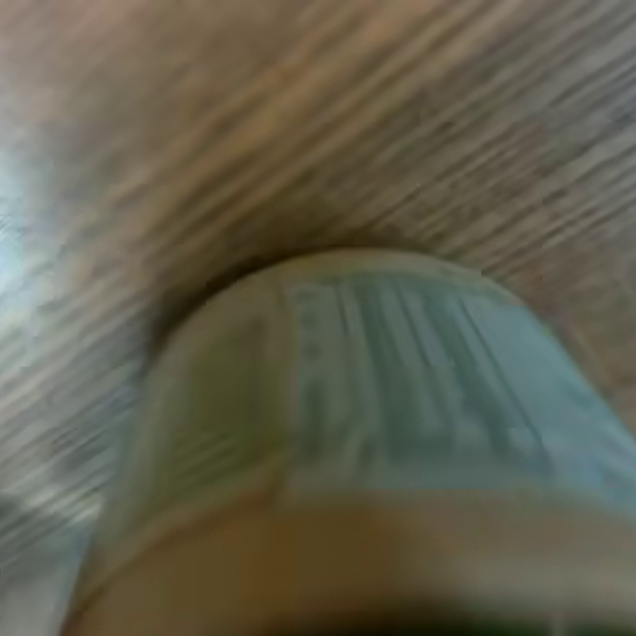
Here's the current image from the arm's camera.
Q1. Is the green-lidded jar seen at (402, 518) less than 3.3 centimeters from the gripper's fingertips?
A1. No

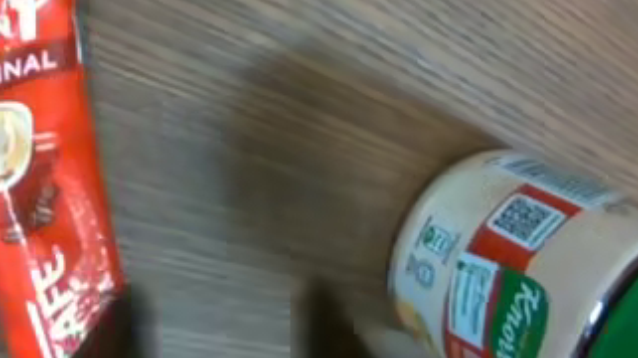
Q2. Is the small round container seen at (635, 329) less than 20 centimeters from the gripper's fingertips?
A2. Yes

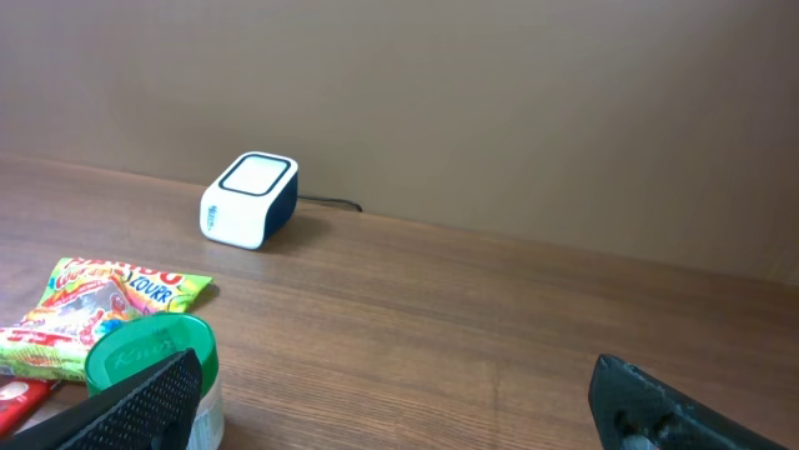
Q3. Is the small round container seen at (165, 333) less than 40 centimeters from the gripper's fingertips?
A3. Yes

